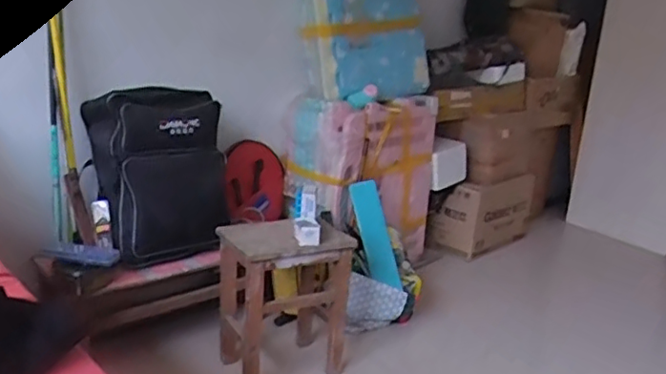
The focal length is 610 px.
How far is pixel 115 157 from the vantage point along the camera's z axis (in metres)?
1.831

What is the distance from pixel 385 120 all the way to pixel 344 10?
0.451 meters

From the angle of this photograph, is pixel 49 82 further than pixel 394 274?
No

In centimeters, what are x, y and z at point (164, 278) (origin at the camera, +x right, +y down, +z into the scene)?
(-51.5, 27.9, 187.7)

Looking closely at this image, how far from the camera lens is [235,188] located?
2241mm

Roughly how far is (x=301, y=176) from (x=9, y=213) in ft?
3.367

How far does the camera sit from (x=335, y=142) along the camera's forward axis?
227.5 centimetres

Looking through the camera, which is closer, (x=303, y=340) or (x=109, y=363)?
(x=109, y=363)

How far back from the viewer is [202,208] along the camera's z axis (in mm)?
1937

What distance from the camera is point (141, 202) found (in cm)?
184.9

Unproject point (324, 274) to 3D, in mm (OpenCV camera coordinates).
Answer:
(-30, 323, 2270)

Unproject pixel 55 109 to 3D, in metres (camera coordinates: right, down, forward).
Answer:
(-0.803, -0.225, 1.779)

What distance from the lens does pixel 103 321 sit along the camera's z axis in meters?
1.759

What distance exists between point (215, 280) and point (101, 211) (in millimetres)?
410

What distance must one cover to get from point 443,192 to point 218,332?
55.91 inches

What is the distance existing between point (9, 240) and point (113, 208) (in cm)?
30.9

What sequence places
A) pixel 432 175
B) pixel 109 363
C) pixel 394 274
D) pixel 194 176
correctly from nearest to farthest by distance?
pixel 109 363
pixel 194 176
pixel 394 274
pixel 432 175

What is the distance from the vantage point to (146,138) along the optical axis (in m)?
1.830

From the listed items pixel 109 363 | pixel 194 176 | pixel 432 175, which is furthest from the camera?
pixel 432 175

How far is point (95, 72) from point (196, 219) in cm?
78.9

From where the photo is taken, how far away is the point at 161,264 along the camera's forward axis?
1.872 meters

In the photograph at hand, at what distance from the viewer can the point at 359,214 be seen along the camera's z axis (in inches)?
89.63
